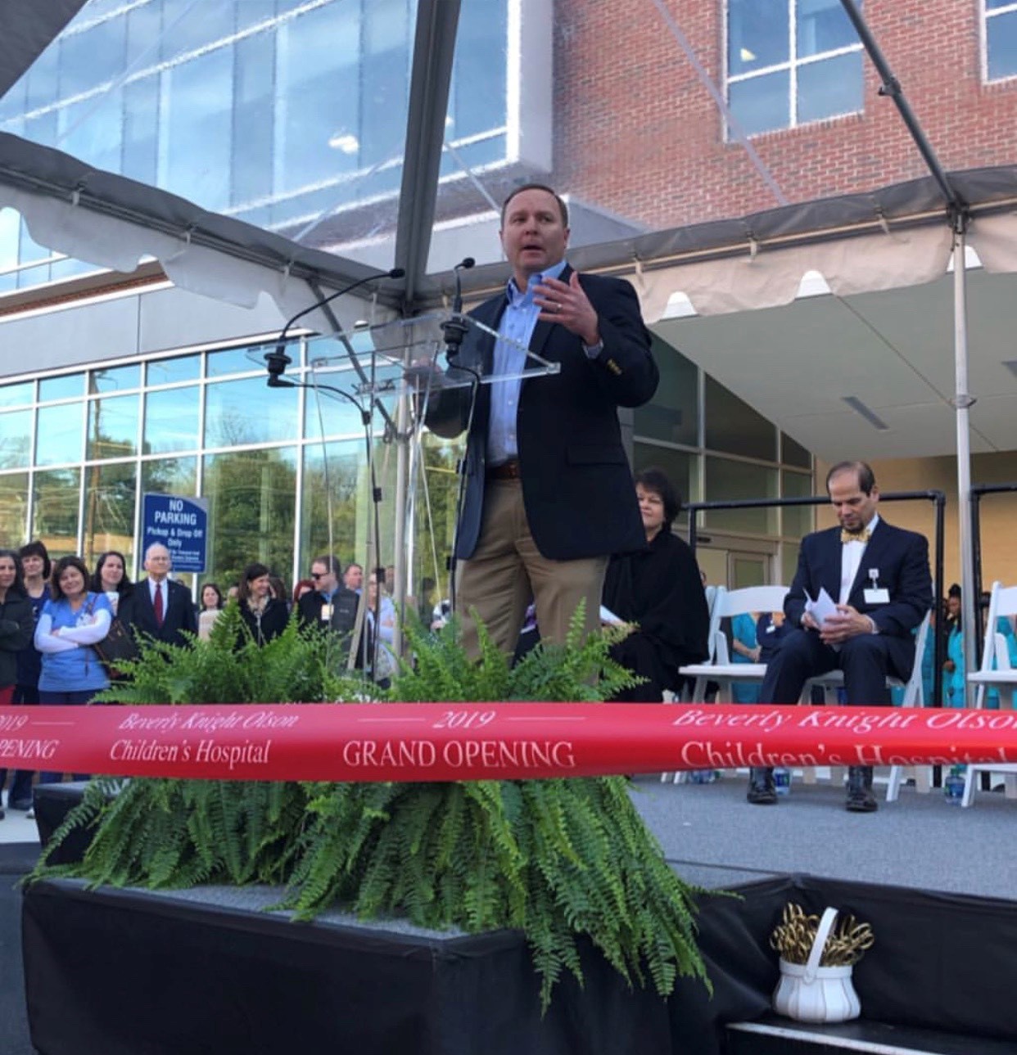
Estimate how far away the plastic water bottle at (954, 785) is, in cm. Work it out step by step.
Edge pixels: (958, 765), (953, 804)
Physical size: about 14.4 cm
Apparent size = sqrt((958 - 953)^2 + (804 - 765)^2) = 39 px
Focal length: about 1240 px
Depth = focal length * physical size / apparent size = 1240 * 14.4 / 39 = 457.8 cm
